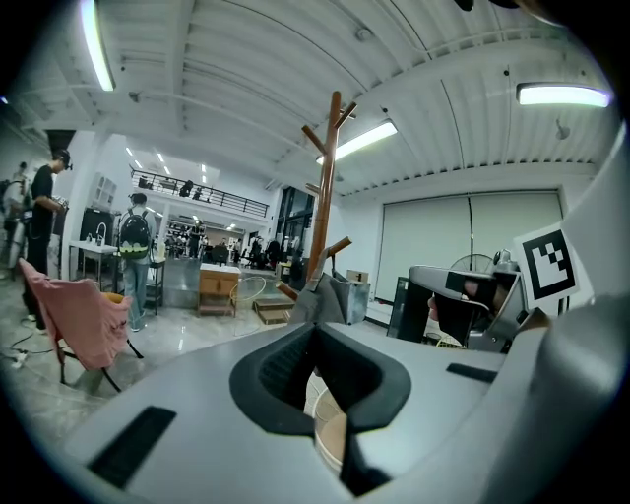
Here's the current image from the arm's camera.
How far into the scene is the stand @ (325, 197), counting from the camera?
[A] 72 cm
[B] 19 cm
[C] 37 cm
[C]
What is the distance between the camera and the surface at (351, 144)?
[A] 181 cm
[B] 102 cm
[A]
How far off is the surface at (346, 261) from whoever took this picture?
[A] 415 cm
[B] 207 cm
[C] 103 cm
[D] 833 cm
[A]
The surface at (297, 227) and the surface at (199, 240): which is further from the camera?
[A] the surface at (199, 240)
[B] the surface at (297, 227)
[B]
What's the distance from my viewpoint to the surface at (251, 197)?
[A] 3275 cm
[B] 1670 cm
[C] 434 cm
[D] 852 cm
[C]
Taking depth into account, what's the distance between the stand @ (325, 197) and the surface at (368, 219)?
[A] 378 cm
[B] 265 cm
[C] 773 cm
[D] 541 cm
[A]
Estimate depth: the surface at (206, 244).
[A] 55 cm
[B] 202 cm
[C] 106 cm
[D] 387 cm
[D]
